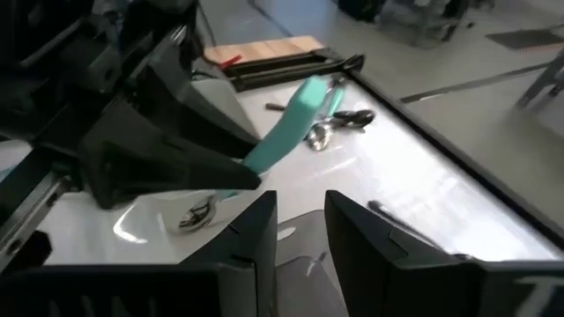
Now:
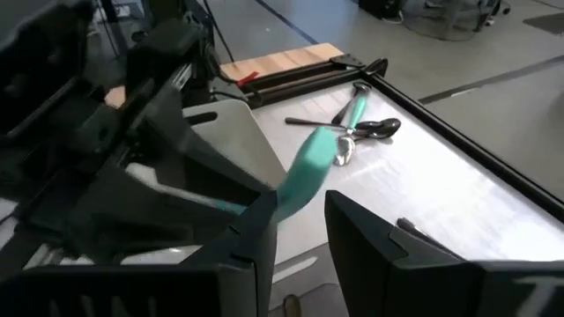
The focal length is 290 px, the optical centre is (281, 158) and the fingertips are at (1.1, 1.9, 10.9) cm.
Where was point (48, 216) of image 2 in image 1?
[59, 141]
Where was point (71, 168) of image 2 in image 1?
[77, 104]
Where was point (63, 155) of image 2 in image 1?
[70, 91]
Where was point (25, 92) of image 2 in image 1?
[41, 22]
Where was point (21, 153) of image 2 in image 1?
[34, 83]
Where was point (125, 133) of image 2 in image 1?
[125, 81]
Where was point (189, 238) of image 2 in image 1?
[185, 181]
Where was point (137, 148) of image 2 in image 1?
[134, 98]
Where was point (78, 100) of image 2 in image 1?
[84, 42]
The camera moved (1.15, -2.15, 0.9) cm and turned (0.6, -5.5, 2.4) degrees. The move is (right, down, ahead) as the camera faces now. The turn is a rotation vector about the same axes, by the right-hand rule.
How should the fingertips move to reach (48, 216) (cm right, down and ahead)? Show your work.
Same point in image 1: (59, 141)
Lens distortion: small
Without the rotation = (59, 141) rotated by (-0.6, 5.5, -2.4) degrees = (100, 153)
Shift in y = 153 - 216 = -63 px
Pixels from centre = 153 - 158 = -5 px
Depth = (focal length · move down - pixels from centre · move ahead) / shift = (290 · (-2.15) - (-5) · 0.9) / (-63) = (-623.5 - (-4.5)) / (-63) = -619 / (-63) = 9.8 cm
Right of the camera = (x - centre x) · depth / focal length = (48 - 281) · 9.8 / 290 = -7.9 cm
Down from the camera = (y - centre y) · depth / focal length = (216 - 158) · 9.8 / 290 = 2.0 cm
From the fingertips = (right, down, depth) - fingertips = (-7.9, 2.0, 9.8) - (1.1, 1.9, 10.9) = (-9.0, 0.1, -1.1) cm
Would the fingertips close on that exact spot? no
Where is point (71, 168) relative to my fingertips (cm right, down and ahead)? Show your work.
Same point in image 1: (77, 104)
Lens distortion: small
Without the rotation = (77, 104) rotated by (-0.6, 5.5, -2.4) degrees = (115, 118)
Shift in y = 118 - 168 = -50 px
Pixels from centre = 118 - 158 = -40 px
Depth = (focal length · move down - pixels from centre · move ahead) / shift = (290 · (-2.15) - (-40) · 0.9) / (-50) = (-623.5 - (-36)) / (-50) = -587.5 / (-50) = 11.8 cm
Right of the camera ≈ -8.7 cm
Down from the camera ≈ 0.4 cm
From the fingertips = (right, down, depth) - fingertips = (-8.7, 0.4, 11.8) - (1.1, 1.9, 10.9) = (-9.8, -1.5, 0.9) cm
Would the fingertips close on that exact spot? no
